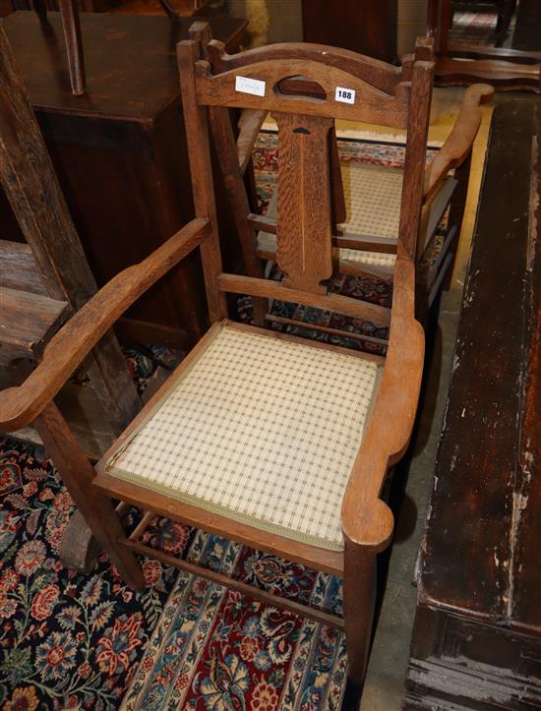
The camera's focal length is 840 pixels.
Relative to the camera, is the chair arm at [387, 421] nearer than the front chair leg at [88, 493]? Yes.
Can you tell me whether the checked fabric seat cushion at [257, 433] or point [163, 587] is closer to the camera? The checked fabric seat cushion at [257, 433] is in front.
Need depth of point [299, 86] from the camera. About 5 feet.
